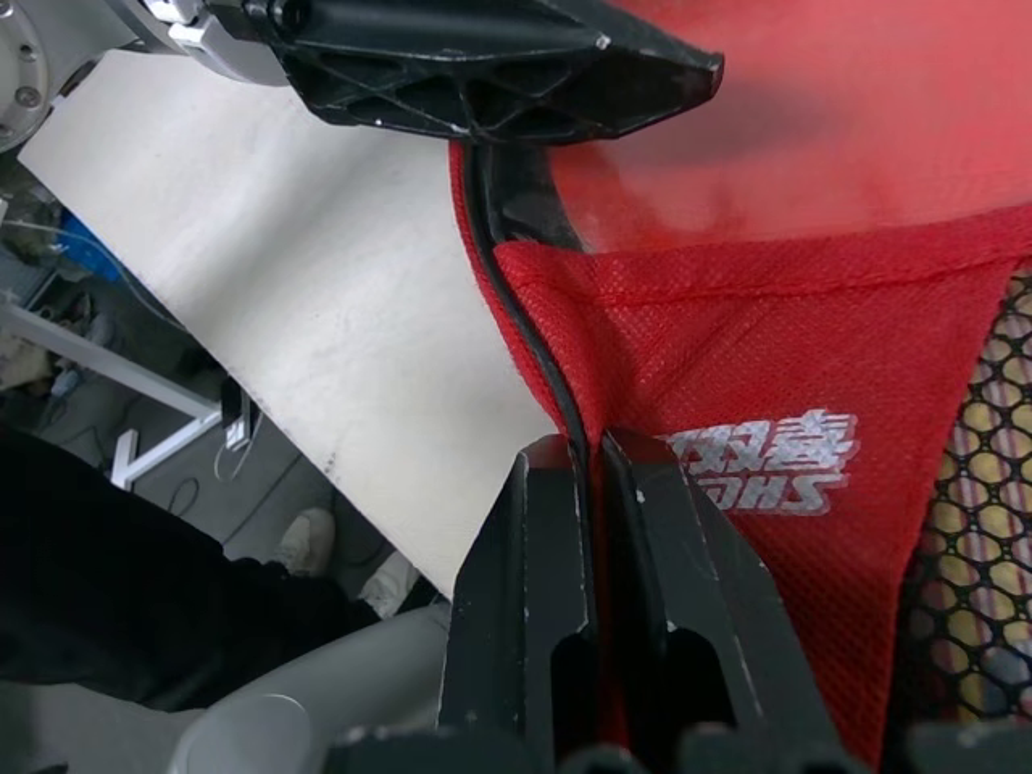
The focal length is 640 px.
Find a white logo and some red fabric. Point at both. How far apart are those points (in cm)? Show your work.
White logo: at (761, 466), depth ≈ 9.5 cm
Red fabric: at (865, 326), depth ≈ 9.7 cm
Difference across the image ≈ 2.7 cm
Depth difference = 9.7 − 9.5 = 0.2 cm
Straight-line distance = √(difference across the image² + depth difference²) = √(2.7² + 0.2²) = 2.7 cm
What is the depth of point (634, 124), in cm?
11.7
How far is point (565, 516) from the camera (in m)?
0.071
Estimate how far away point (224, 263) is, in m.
0.252
